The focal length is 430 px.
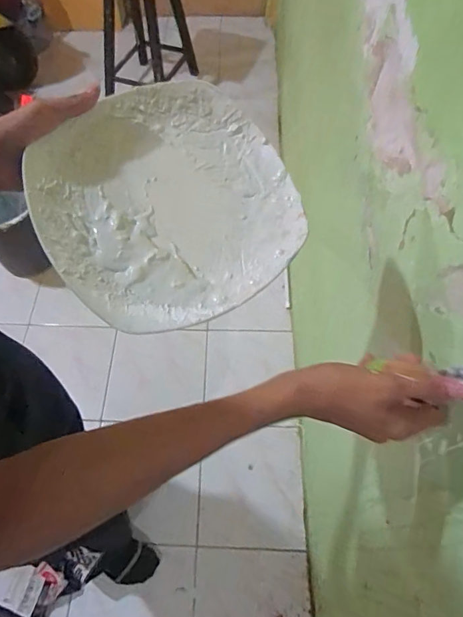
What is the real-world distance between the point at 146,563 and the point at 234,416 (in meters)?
0.965

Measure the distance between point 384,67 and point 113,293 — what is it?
499mm

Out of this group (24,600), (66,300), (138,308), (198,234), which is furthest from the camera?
(66,300)

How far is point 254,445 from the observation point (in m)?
1.279

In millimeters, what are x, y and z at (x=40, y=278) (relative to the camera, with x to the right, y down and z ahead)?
(-680, -109, 1508)

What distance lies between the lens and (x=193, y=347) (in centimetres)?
148.4

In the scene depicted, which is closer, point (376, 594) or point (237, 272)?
point (237, 272)

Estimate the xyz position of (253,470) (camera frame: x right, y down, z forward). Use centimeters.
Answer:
(5.6, 44.2, 125.4)

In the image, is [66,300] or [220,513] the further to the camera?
[66,300]

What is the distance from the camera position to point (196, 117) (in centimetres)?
42.7

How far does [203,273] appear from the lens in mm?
396

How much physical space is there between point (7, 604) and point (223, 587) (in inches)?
20.07

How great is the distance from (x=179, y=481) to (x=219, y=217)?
3.272 ft

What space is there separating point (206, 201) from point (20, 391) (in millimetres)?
495

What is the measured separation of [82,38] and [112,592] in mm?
2636

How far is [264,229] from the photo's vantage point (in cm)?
41.1

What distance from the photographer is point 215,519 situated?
1193 mm

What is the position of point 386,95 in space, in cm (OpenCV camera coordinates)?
(21.3, -29.7, 59.0)

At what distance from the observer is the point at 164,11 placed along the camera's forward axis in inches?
81.89

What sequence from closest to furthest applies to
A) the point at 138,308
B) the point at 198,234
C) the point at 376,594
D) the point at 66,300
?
the point at 138,308 → the point at 198,234 → the point at 376,594 → the point at 66,300

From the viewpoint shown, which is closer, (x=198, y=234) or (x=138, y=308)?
(x=138, y=308)

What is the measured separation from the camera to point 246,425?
1.205ft

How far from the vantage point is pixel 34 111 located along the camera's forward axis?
1.192ft
